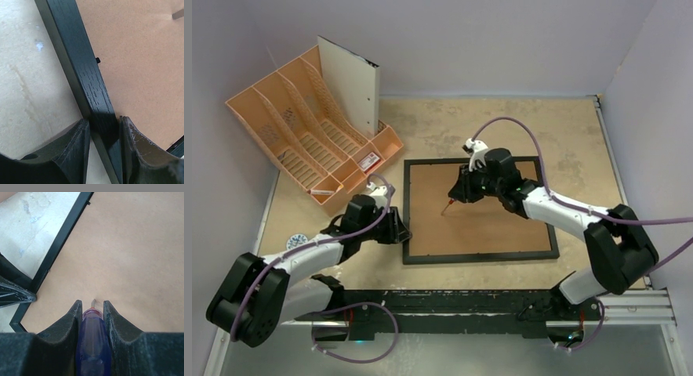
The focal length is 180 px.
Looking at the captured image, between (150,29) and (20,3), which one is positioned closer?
(20,3)

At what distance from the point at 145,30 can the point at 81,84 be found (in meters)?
0.08

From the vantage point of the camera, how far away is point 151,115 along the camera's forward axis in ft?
0.56

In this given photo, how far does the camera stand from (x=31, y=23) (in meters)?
0.13

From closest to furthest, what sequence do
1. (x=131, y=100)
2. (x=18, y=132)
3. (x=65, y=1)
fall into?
(x=65, y=1), (x=18, y=132), (x=131, y=100)

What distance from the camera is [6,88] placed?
128mm

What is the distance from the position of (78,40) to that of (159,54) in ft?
0.27

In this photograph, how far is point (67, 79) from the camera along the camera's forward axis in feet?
0.47

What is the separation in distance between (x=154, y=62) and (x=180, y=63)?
3.6cm

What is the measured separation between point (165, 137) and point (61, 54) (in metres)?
0.14

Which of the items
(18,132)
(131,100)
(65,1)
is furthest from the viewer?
(131,100)

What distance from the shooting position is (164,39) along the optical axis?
0.16 m

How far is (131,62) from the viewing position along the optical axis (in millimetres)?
150

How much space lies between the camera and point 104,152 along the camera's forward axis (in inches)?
5.80

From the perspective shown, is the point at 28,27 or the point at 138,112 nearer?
the point at 28,27

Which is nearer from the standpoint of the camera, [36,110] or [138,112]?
[36,110]

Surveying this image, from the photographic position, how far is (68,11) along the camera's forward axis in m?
0.12

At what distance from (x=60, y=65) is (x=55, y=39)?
22 millimetres

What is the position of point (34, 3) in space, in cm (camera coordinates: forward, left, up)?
(12.8, 3.9, 6.1)

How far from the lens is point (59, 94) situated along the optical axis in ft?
0.47

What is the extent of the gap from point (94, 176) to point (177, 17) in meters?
0.17

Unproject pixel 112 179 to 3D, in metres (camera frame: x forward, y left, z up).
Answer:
(0.164, -0.019, -0.081)

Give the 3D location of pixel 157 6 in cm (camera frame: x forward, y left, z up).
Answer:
(15.4, -6.0, 7.7)
